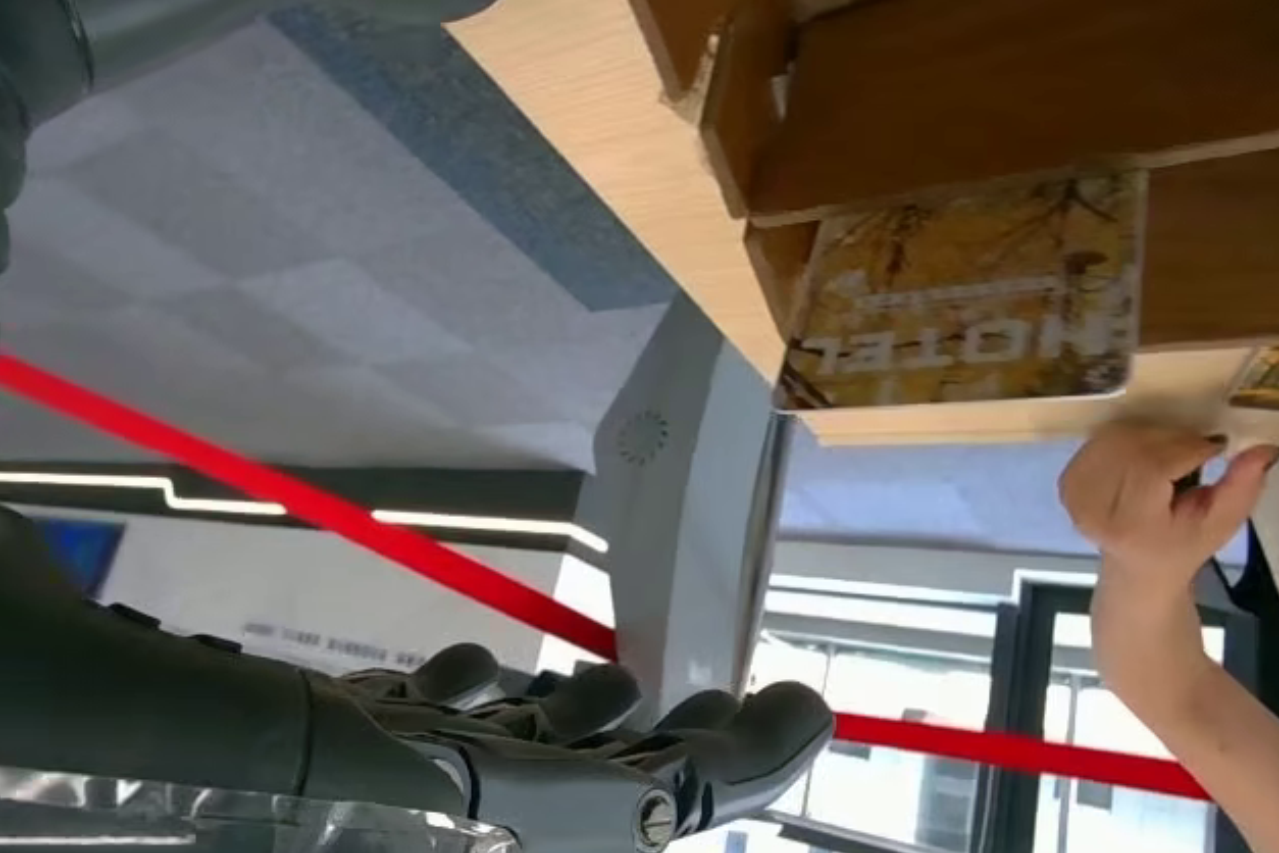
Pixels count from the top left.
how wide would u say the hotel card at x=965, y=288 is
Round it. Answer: 0.05 metres
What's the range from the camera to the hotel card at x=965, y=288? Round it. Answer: 0.14 metres
